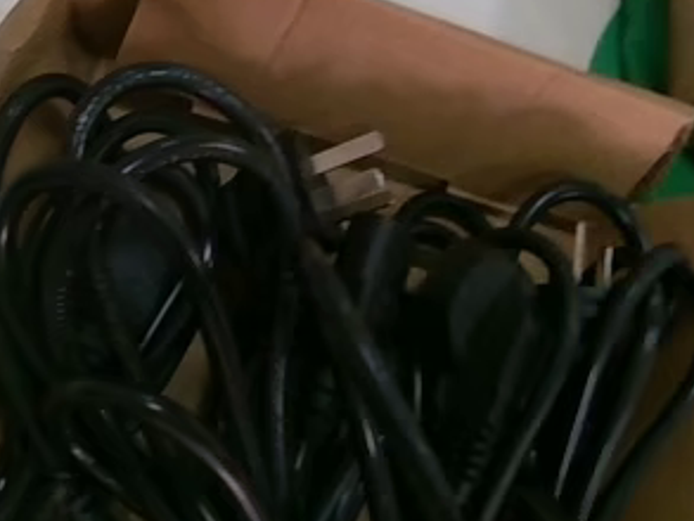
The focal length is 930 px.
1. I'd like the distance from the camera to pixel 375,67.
268 mm
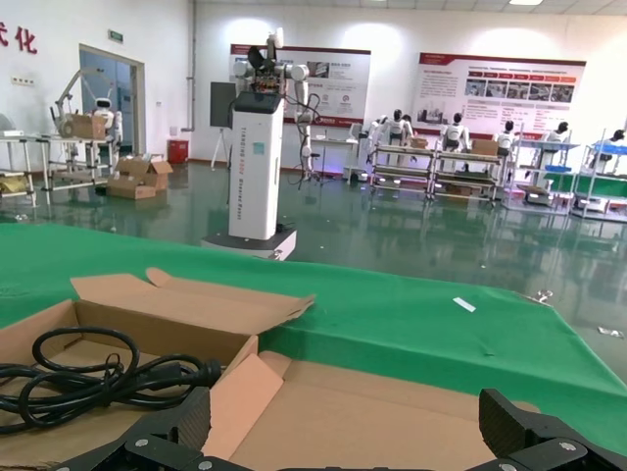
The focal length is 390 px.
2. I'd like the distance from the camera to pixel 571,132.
5742 mm
